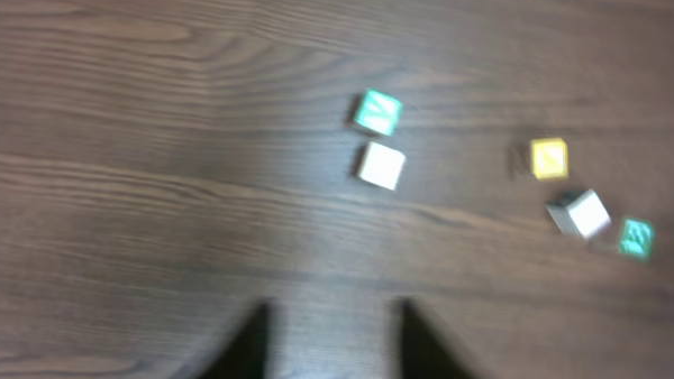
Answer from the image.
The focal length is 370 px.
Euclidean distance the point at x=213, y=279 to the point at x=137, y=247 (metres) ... 0.068
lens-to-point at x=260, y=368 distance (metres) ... 0.068
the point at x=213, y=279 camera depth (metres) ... 0.310
